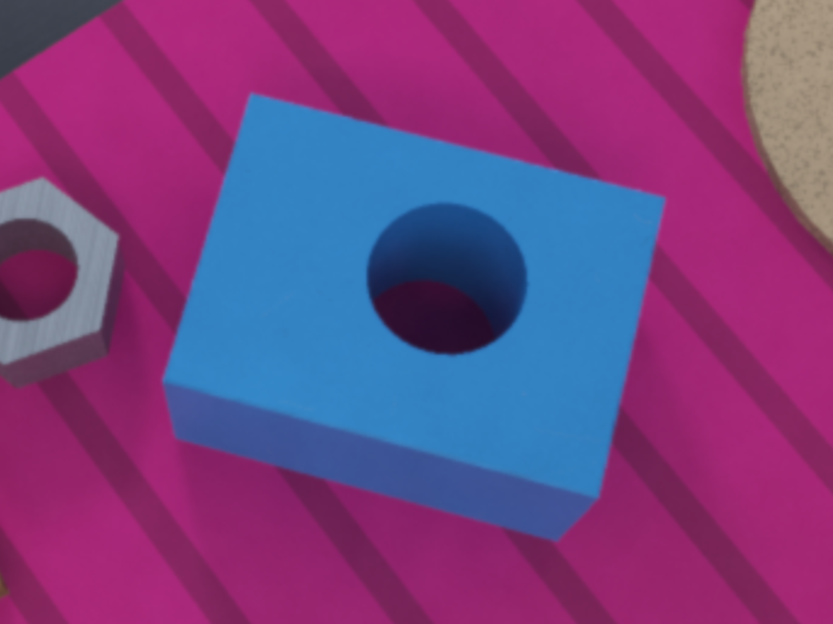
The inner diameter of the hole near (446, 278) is 27 mm.
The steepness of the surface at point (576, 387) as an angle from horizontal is 0°.
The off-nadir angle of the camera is 19°.
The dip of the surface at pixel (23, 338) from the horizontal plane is 0°.
